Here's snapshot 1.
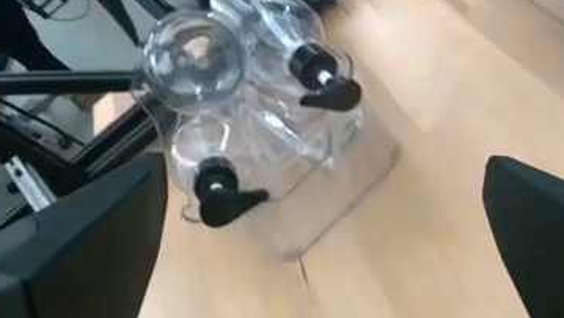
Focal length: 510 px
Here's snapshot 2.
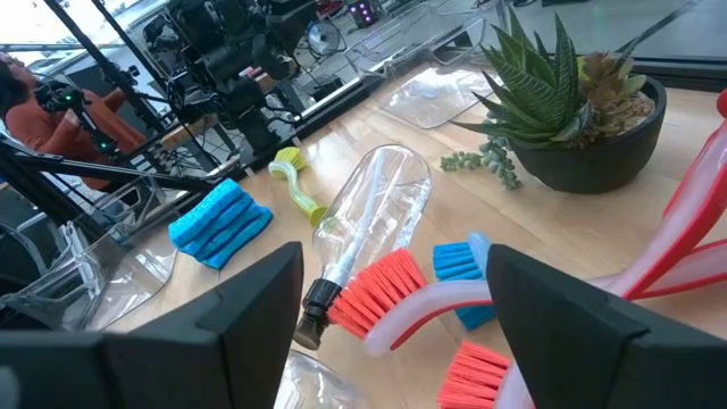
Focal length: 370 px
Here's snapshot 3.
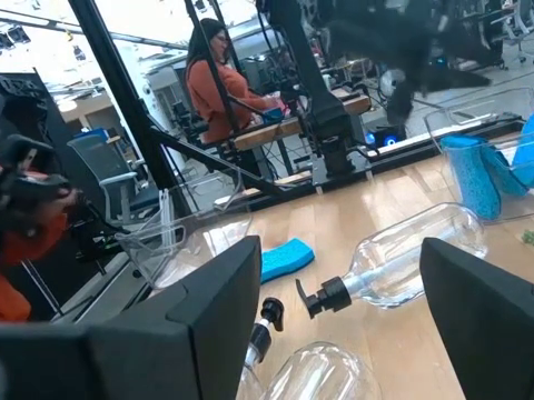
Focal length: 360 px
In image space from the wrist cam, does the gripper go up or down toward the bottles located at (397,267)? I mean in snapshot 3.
Down

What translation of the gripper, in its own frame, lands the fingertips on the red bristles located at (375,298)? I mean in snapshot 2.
0.2 cm to the left / 8.5 cm down / 10.5 cm forward

